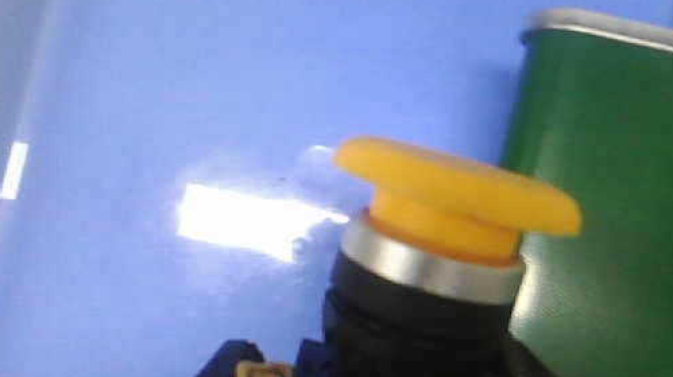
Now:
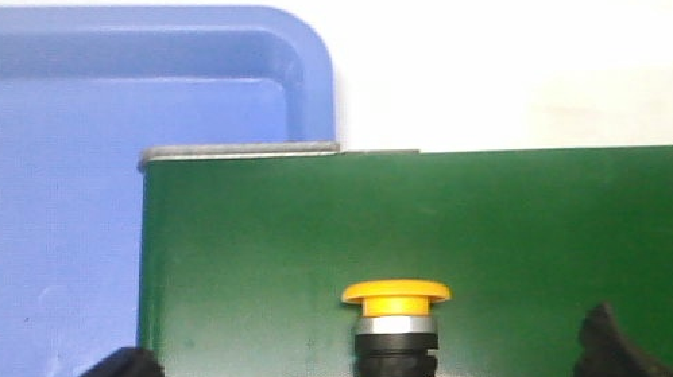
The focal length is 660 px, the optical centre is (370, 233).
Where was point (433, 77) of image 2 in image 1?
out of view
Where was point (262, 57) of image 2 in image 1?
out of view
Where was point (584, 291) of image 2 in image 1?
out of view
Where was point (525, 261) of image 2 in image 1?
out of view
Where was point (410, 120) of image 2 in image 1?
out of view
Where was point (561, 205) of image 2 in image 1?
out of view
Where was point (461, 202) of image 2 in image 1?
out of view
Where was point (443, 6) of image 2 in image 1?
out of view
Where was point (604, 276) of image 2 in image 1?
out of view
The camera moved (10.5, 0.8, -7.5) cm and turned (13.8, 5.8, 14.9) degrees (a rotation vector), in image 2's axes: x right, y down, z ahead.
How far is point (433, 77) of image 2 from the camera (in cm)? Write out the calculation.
Same point in image 1: out of view, so can't triangulate
Estimated depth: about 35.4 cm
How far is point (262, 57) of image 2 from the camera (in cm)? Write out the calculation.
Same point in image 1: out of view, so can't triangulate
Estimated depth: about 32.8 cm
